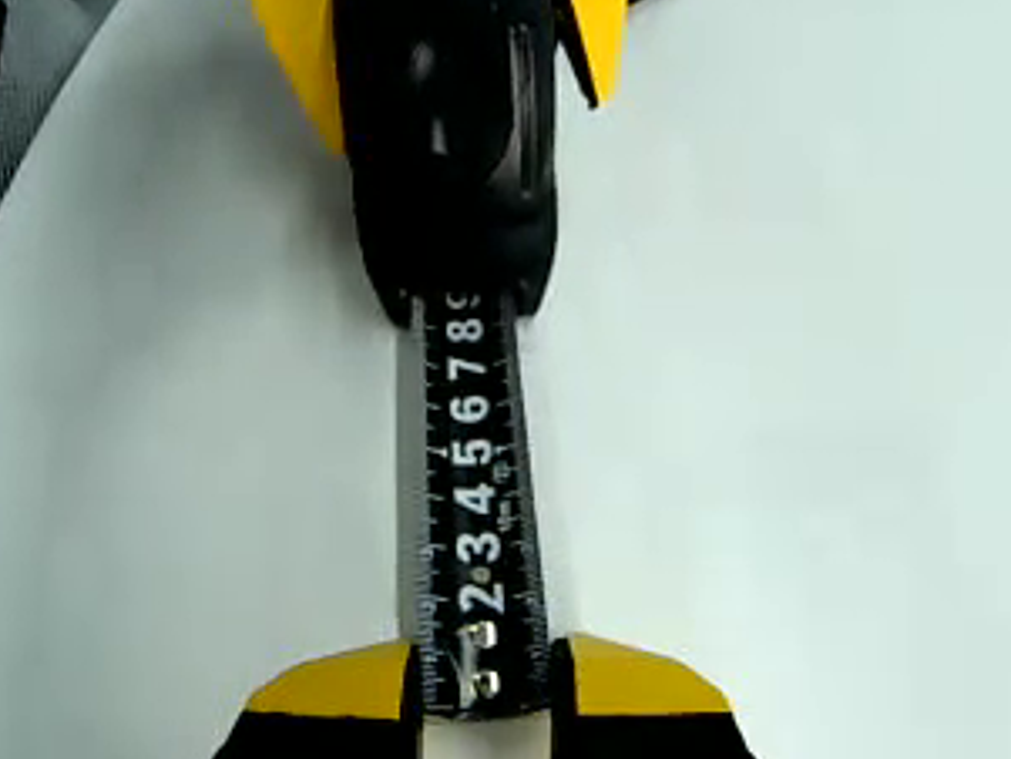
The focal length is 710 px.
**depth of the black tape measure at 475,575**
11.8 cm

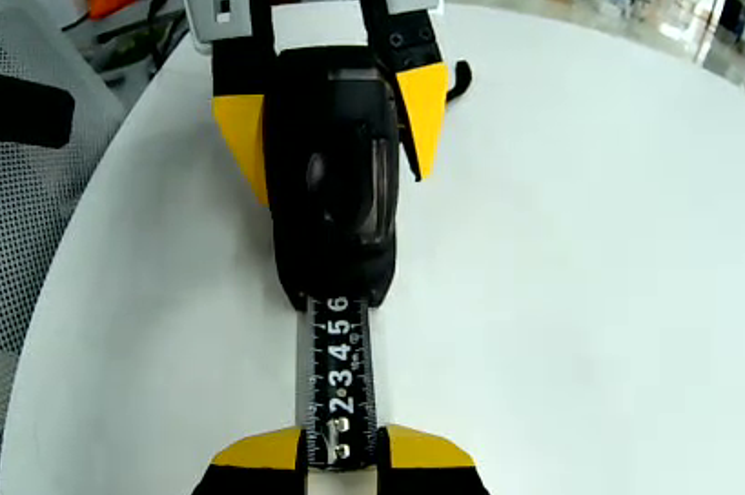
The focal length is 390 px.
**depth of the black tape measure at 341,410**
11.4 cm

